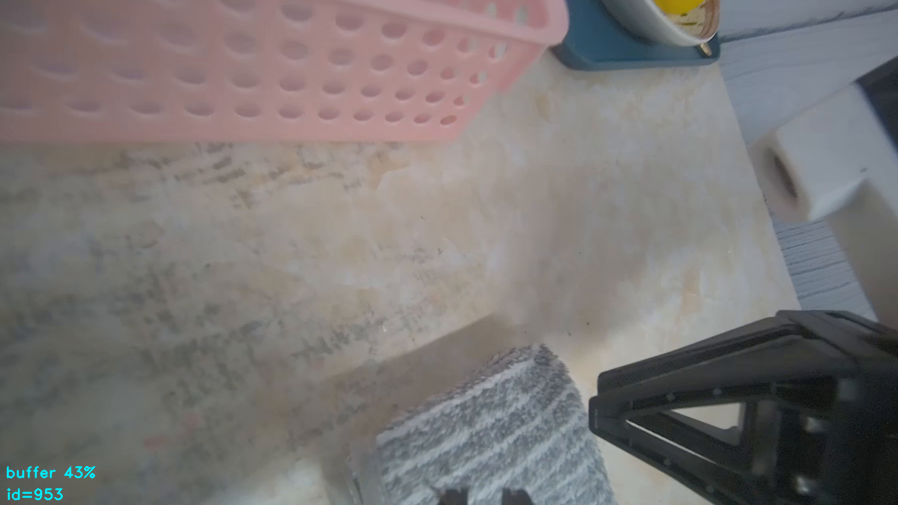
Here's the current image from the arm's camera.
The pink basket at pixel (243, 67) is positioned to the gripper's left.
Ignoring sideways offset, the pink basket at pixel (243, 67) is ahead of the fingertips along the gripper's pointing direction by 5.9 cm.
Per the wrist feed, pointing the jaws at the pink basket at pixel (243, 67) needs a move up.
